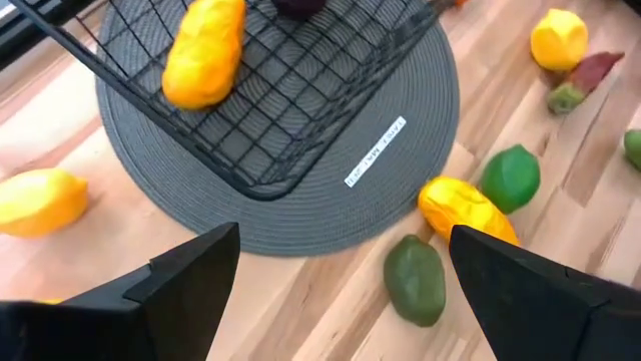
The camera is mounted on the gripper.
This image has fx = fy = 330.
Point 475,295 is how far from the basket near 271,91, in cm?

about 28.2 centimeters

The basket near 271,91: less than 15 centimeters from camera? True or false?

false

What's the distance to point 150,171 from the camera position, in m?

about 0.292 meters

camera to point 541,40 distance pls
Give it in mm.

about 387 millimeters

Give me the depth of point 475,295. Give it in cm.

about 9.3 centimeters

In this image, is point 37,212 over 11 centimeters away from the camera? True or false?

true

